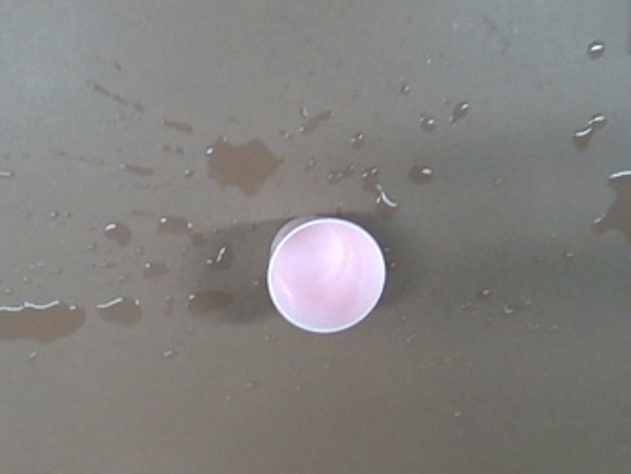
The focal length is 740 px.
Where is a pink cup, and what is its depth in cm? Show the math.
Position in the image: (326, 264)
Edge pixels: (267, 271), (383, 279)
Apparent size = sqrt((383 - 267)**2 + (279 - 271)**2) = 116 px
True size ~ 8.1 cm
Depth = focal length * true size / apparent size = 740 * 8.1 / 116 = 51.7 cm
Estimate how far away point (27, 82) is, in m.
0.528
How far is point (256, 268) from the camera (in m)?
0.568
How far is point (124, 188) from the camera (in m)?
0.549
